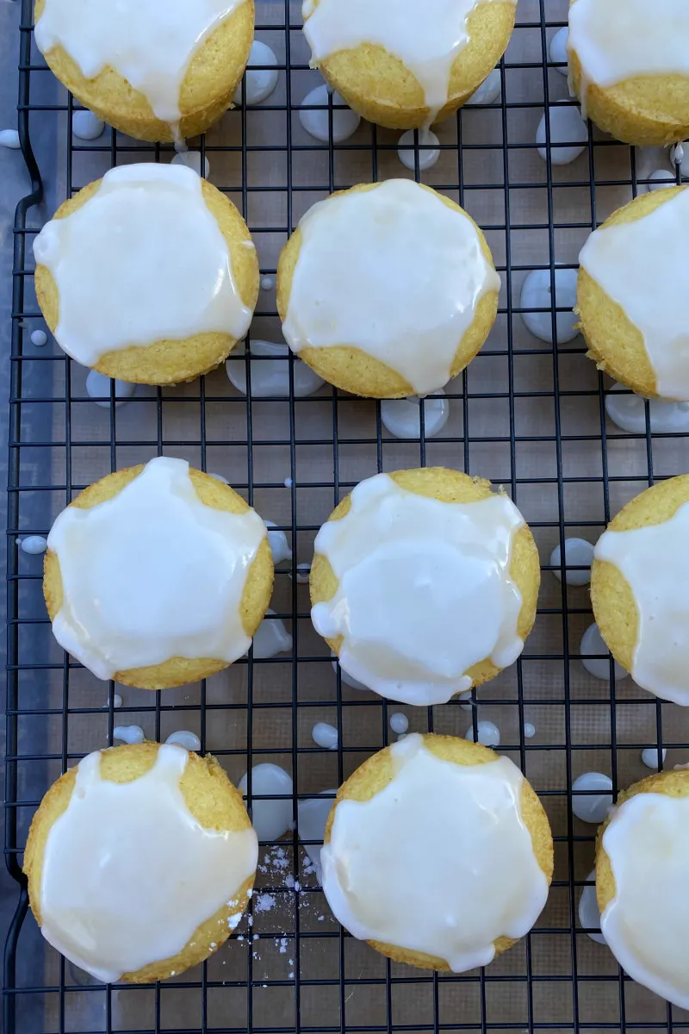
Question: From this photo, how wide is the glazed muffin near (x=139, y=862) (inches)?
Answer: 3 in

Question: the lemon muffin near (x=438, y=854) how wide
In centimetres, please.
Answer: 7 cm

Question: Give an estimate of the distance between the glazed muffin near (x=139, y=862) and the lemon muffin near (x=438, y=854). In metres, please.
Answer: 0.09 m

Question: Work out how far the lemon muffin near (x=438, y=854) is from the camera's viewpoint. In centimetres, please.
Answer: 35 cm

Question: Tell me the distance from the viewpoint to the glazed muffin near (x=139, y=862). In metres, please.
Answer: 0.35 m

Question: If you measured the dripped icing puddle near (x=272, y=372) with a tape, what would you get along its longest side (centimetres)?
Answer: 3 cm

